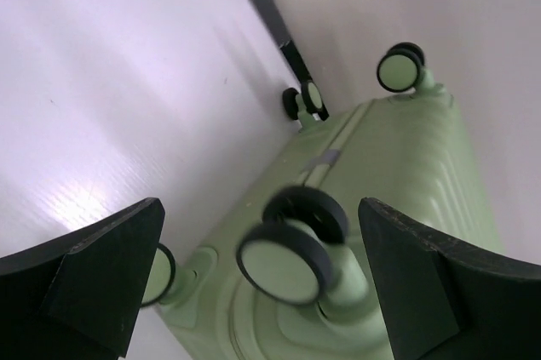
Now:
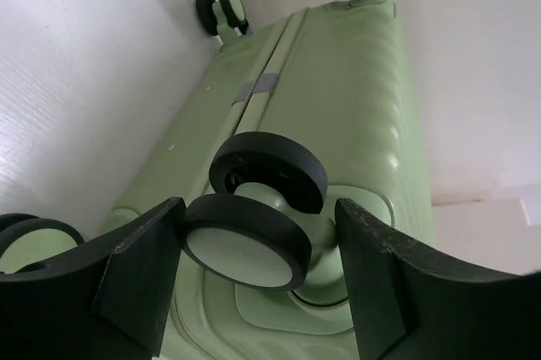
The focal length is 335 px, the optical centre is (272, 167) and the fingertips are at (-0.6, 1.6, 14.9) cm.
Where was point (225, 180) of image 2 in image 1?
[274, 215]
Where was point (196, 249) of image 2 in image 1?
[247, 265]
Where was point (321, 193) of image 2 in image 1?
[342, 232]
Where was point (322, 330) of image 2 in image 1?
[344, 345]
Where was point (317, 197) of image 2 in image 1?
[339, 234]
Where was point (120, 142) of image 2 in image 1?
[211, 195]
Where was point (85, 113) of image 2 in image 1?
[190, 170]
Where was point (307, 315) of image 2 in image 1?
[332, 330]
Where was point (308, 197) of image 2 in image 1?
[333, 234]
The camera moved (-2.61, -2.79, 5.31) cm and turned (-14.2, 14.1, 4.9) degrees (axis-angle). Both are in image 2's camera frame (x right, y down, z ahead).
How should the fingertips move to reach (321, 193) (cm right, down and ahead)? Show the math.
Match in image 1: (342, 232)
Lens distortion: small
With the camera's turn undone = (342, 232) rotated by (14.2, -14.1, -4.9) degrees = (259, 145)
Disparity in x = 259 - 321 = -62 px
Pixels from centre = 259 - 272 = -13 px
Depth = (focal length * move right - pixels from centre * move ahead) / disparity = (335 * (-2.61) - (-13) * 5.31) / (-62) = (-874.35 - (-69.03)) / (-62) = -805.32 / (-62) = 13.0 cm
Right of the camera = (x - centre x) * depth / focal length = (321 - 272) * 13.0 / 335 = 1.9 cm
Down from the camera = (y - centre y) * depth / focal length = (193 - 167) * 13.0 / 335 = 1.0 cm
From the fingertips = (right, down, depth) - fingertips = (1.9, 1.0, 13.0) - (-0.6, 1.6, 14.9) = (2.5, -0.6, -1.9) cm
Is that point where the fingertips would close? no
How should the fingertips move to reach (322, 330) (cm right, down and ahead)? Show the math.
Match in image 1: (344, 345)
Lens distortion: small
With the camera's turn undone = (344, 345) rotated by (14.2, -14.1, -4.9) degrees = (267, 244)
Disparity in y = 244 - 330 = -86 px
Pixels from centre = 244 - 167 = 77 px
Depth = (focal length * move down - pixels from centre * move ahead) / disparity = (335 * (-2.79) - 77 * 5.31) / (-86) = (-934.65 - 408.87) / (-86) = -1343.52 / (-86) = 15.6 cm
Right of the camera = (x - centre x) * depth / focal length = (322 - 272) * 15.6 / 335 = 2.3 cm
Down from the camera = (y - centre y) * depth / focal length = (330 - 167) * 15.6 / 335 = 7.6 cm
From the fingertips = (right, down, depth) - fingertips = (2.3, 7.6, 15.6) - (-0.6, 1.6, 14.9) = (2.9, 6.0, 0.7) cm
Is that point where the fingertips would close? no
